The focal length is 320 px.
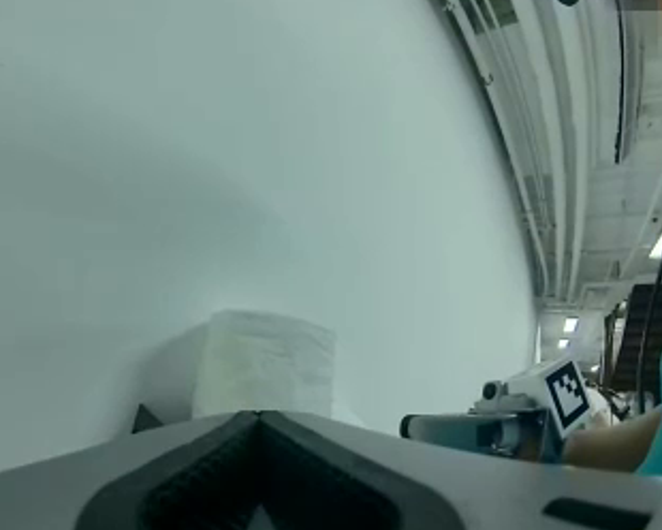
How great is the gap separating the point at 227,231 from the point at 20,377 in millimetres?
202

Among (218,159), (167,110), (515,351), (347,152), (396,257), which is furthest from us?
(515,351)

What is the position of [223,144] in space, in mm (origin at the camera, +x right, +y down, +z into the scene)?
(-98, -115, 279)

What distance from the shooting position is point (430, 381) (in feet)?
2.436

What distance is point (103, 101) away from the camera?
7.22 inches

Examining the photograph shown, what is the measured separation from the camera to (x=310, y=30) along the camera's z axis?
1.350 ft

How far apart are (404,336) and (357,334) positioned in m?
0.176

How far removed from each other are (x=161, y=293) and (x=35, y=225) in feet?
0.345

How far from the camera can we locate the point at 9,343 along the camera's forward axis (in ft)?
0.431

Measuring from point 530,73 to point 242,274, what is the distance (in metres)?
1.736

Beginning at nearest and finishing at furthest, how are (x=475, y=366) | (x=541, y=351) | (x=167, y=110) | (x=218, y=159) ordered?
(x=167, y=110), (x=218, y=159), (x=475, y=366), (x=541, y=351)

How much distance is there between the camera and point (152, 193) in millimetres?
220

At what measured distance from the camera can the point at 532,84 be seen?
1.395 meters

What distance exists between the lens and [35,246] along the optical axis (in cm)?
14.8

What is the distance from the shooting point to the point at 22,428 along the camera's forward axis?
13.2 centimetres

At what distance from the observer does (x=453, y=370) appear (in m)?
0.902

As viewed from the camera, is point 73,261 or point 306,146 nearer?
point 73,261

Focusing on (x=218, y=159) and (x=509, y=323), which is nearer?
(x=218, y=159)

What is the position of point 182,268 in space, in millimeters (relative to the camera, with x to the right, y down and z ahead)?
(-119, 3, 242)

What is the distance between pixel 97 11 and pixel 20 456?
0.340 metres

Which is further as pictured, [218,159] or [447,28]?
[447,28]

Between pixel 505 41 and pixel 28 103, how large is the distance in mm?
1699

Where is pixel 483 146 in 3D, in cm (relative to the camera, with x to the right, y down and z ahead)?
(70.8, -52.6, 141.5)
